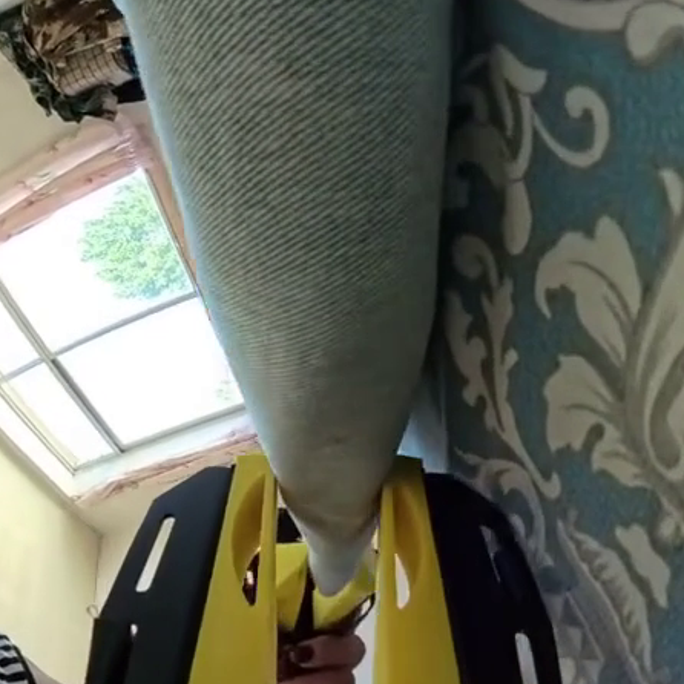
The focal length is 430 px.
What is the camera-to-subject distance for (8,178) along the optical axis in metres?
1.499

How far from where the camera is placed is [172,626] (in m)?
0.058

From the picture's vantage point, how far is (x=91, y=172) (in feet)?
5.187

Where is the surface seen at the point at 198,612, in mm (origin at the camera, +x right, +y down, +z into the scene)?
(-26, 46, 62)

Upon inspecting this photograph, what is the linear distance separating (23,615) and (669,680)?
2.922m

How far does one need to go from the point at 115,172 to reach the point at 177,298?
815 millimetres

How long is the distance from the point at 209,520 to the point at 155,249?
7.420 ft

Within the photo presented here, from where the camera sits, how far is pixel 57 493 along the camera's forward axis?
2.518 meters

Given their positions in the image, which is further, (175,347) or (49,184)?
(175,347)

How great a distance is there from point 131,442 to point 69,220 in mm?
1604

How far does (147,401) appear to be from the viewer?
2606mm

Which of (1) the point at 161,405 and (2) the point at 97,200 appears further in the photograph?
(1) the point at 161,405

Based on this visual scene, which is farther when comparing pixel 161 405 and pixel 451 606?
pixel 161 405

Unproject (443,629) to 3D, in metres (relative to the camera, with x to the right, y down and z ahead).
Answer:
(0.018, 0.048, 0.060)

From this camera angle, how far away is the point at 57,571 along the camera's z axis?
7.085ft

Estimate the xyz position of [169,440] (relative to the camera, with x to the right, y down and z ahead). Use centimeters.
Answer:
(-119.3, 63.3, 274.8)

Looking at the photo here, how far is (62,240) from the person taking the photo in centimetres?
191.4

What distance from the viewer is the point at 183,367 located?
99.59 inches

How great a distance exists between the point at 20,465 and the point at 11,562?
0.673m

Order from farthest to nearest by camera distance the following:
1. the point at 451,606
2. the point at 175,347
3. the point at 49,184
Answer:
the point at 175,347 → the point at 49,184 → the point at 451,606

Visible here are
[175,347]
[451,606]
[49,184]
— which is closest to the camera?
[451,606]

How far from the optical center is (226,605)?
0.209ft

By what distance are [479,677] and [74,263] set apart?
8.019 feet
